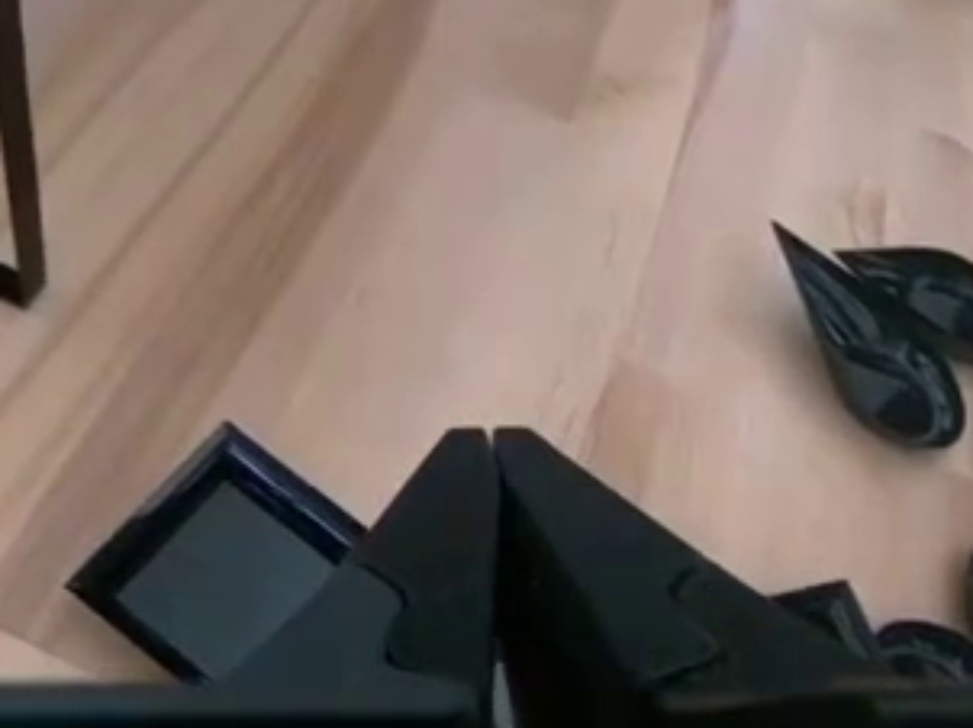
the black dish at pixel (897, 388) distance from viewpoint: 363 mm
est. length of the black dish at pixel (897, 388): 83 mm
